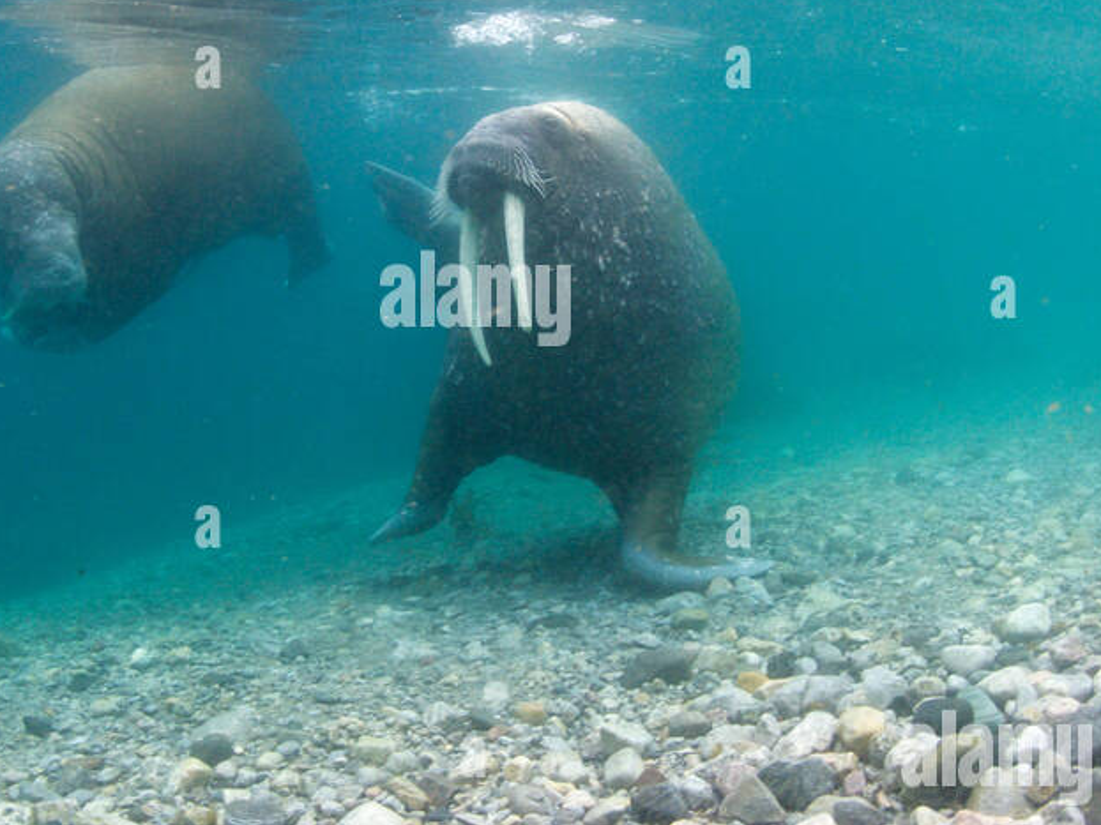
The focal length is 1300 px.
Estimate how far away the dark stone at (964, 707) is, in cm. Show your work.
Edge pixels: (912, 715), (1000, 708)
Physical size ≈ 29.9 cm
Size in the image = sqrt((1000 - 912)^2 + (715 - 708)^2) = 88 px
Depth = focal length * physical size / size in the image = 1300 * 29.9 / 88 = 441.7 cm
